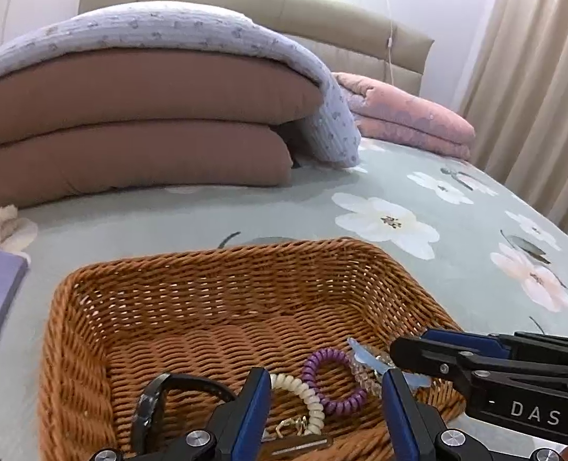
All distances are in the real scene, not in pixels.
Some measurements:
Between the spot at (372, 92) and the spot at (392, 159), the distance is 0.333 metres.
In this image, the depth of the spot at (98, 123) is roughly 0.401 metres.
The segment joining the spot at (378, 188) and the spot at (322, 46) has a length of 1.165 metres.
